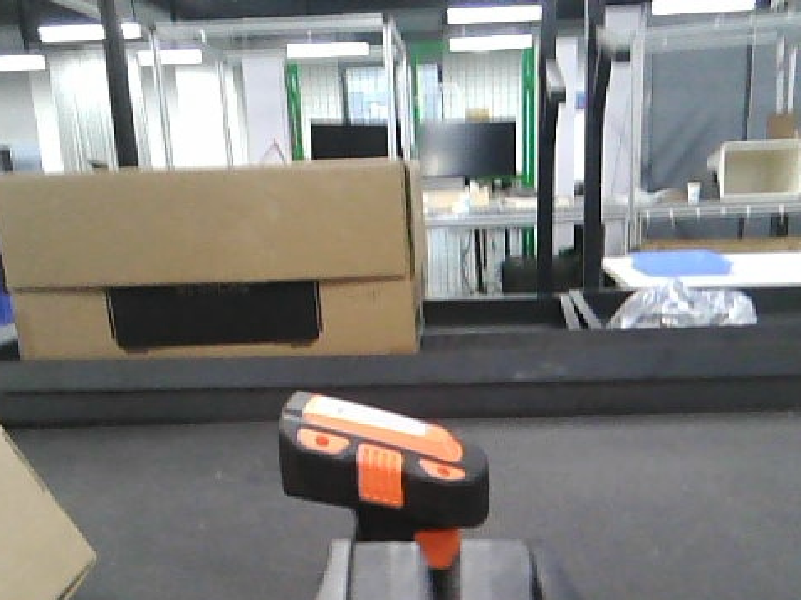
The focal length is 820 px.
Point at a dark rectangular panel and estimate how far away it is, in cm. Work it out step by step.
Position in the image: (215, 315)
Edges: (110, 319), (318, 310)
Size in pixels = √((318 − 110)² + (319 − 310)²) = 208 px
Physical size ≈ 25.0 cm
Distance from the camera = focal length × physical size ÷ size in pixels = 820 × 25.0 ÷ 208 = 98.6 cm
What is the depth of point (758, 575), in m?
0.585
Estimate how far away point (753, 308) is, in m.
1.855
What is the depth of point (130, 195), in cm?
95.6
